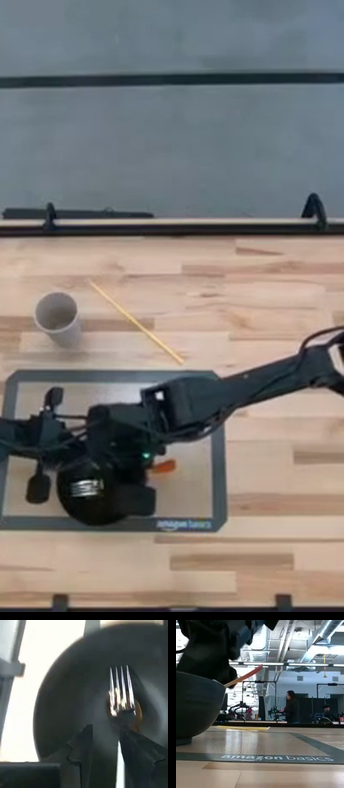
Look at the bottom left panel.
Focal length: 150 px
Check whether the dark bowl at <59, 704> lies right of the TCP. no
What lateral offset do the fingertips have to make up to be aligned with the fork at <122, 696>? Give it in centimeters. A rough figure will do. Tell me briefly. The TCP must translate sideways to align with the fork at <122, 696>, by 2 centimeters right.
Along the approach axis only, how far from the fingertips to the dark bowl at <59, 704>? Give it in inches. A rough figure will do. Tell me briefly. To be level with the dark bowl at <59, 704>, the gripper must still advance 2 inches.
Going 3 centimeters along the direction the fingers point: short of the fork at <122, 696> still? yes
